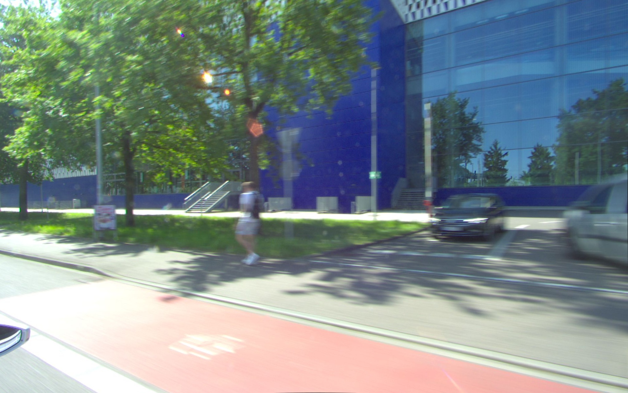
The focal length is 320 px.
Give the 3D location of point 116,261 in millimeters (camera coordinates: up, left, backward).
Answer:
(-1364, 4801, -7797)

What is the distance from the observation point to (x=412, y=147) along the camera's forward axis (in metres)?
33.1

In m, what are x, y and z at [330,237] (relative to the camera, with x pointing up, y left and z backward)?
(-1.22, -0.59, -11.50)

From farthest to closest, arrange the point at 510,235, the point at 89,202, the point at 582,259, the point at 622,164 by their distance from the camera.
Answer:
the point at 89,202 > the point at 622,164 > the point at 510,235 > the point at 582,259

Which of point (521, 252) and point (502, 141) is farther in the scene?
point (502, 141)

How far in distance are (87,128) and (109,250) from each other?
39.8ft

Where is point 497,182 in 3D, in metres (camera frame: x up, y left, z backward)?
(1.57, -15.37, -26.97)

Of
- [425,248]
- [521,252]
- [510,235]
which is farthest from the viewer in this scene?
[510,235]

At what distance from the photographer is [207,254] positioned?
27.8 feet

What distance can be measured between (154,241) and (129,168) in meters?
9.54

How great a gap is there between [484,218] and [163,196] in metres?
38.0

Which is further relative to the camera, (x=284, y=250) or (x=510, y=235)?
(x=510, y=235)

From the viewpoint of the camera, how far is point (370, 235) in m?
10.5

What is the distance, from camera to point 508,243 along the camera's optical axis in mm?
9653

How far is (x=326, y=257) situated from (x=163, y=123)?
22.1 feet

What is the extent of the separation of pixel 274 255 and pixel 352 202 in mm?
18751

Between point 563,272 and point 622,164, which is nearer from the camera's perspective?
point 563,272

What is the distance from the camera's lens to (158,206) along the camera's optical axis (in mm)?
39961

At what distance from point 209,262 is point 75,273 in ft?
9.28

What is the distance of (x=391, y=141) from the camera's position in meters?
27.1

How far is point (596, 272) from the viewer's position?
19.3 feet

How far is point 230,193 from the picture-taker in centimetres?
3119

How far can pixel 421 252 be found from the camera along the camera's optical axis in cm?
837
